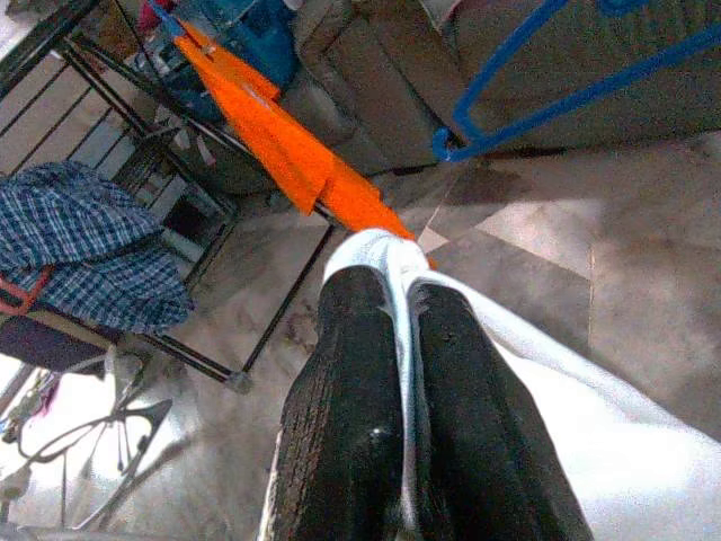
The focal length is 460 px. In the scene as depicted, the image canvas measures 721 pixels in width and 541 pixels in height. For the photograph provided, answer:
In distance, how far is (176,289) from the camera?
716 mm

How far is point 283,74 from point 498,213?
593mm

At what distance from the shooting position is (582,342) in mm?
728

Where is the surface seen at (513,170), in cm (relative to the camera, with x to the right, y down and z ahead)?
(33.7, -22.1, 101.5)

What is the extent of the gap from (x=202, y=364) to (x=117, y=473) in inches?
20.44

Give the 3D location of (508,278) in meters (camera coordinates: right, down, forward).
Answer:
(0.281, 0.018, 0.873)

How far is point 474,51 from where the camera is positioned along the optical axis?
31.04 inches

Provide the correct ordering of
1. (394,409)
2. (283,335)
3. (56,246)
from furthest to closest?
(283,335) > (56,246) > (394,409)

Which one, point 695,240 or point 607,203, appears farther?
point 607,203

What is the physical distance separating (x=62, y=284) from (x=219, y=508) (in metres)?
0.62

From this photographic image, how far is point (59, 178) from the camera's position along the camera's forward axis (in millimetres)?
683

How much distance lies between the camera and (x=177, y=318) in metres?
0.70

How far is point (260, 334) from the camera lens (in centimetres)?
125.7

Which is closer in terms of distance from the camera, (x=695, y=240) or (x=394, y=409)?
(x=394, y=409)

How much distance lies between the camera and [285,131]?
660 millimetres

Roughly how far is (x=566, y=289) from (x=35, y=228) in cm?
82.6

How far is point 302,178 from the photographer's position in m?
0.70

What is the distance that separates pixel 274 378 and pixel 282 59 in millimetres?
759

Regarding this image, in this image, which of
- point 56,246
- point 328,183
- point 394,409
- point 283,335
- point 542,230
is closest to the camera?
point 394,409

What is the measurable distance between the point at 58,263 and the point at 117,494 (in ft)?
3.04

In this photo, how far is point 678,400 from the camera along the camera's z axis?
1.993 feet

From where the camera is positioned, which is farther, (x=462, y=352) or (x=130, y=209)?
(x=130, y=209)

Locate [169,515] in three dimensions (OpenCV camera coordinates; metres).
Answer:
(-0.459, 0.585, 1.072)
